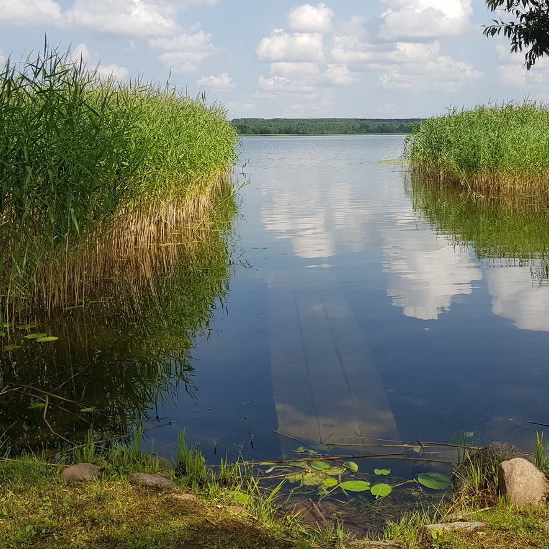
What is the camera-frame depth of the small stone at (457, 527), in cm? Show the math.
Edges: (423, 527), (485, 526)
Physical size across the line of sight ≈ 31.9 cm
Size in the image = sqrt((485 - 423)^2 + (527 - 526)^2) = 62 px
Focal length ≈ 670 px
Depth = focal length * physical size / size in the image = 670 * 31.9 / 62 = 344.7 cm
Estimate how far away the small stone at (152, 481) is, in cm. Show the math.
Edges: (130, 478), (174, 484)
Physical size across the line of sight ≈ 25.7 cm
Size in the image = sqrt((174 - 130)^2 + (484 - 478)^2) = 44 px
Depth = focal length * physical size / size in the image = 670 * 25.7 / 44 = 391.3 cm
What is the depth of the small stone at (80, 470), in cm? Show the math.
Edges: (60, 472), (100, 472)
Physical size across the line of sight ≈ 22.9 cm
Size in the image = 100 - 60 = 40 px
Depth = focal length * physical size / size in the image = 670 * 22.9 / 40 = 383.6 cm
